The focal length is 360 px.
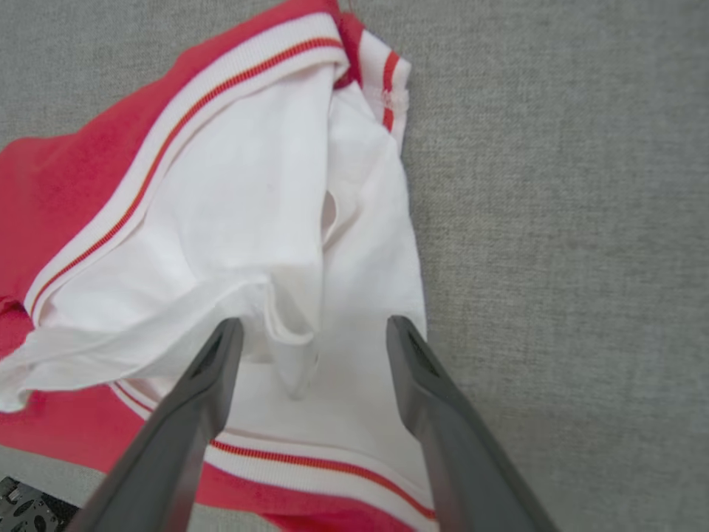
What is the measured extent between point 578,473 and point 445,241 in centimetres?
7.3

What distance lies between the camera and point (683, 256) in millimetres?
102

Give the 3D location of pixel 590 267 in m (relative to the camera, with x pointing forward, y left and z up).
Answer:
(0.105, -0.063, 0.000)

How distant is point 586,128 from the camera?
0.352 ft

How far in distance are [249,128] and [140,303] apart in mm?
64

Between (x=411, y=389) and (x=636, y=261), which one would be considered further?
(x=636, y=261)

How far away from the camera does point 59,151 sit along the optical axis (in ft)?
0.392

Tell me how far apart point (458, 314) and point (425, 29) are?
0.290ft

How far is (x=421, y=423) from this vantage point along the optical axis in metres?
0.079

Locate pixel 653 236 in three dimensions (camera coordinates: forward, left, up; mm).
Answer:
(103, -78, 8)

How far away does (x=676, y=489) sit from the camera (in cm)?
10.1

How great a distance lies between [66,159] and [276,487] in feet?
0.448

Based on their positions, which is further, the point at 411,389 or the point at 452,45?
the point at 452,45

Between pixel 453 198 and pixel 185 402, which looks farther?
pixel 453 198

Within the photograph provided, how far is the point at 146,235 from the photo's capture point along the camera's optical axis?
112 millimetres

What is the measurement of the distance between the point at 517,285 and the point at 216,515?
13.5cm

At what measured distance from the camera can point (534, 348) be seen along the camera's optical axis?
107 millimetres

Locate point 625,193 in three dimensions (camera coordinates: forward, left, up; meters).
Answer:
(0.105, -0.072, 0.019)

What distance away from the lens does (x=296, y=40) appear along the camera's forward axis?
9.2 cm

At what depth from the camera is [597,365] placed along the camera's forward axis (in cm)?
10.4
